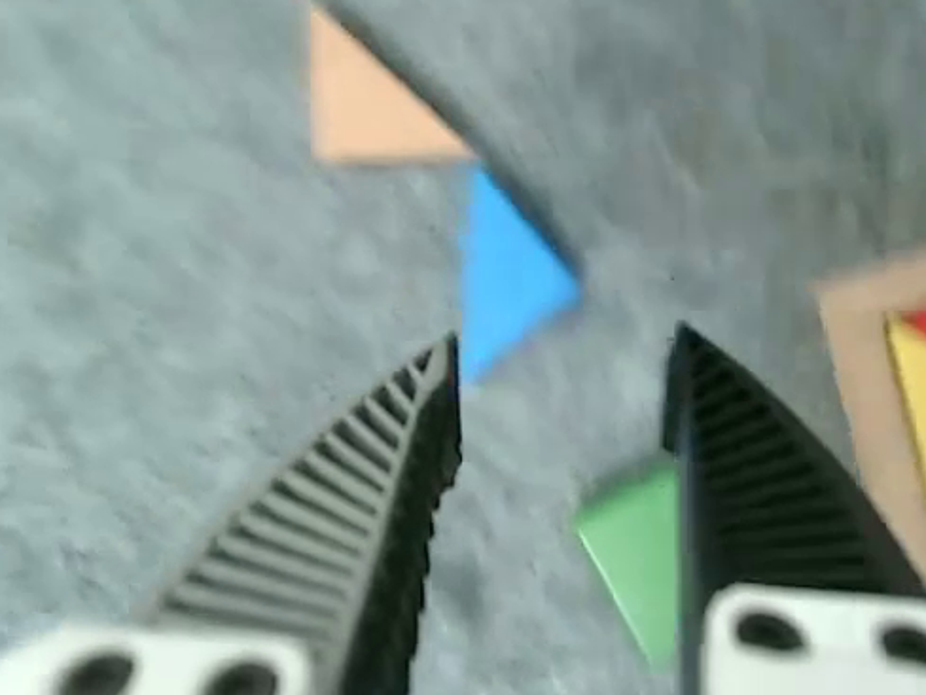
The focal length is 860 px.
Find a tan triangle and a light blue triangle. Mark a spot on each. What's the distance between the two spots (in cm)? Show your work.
Tan triangle: pixel (370, 118), depth ≈ 18.5 cm
Light blue triangle: pixel (517, 283), depth ≈ 17.6 cm
Gap across the image ≈ 4.7 cm
Depth gap = 18.5 − 17.6 = 0.9 cm
Total distance = √(gap across the image² + depth gap²) = √(4.7² + 0.9²) = 4.8 cm
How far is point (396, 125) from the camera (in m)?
0.185
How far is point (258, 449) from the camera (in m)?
0.196
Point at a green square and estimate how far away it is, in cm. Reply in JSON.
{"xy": [625, 525], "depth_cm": 17.2}
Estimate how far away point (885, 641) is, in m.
0.071
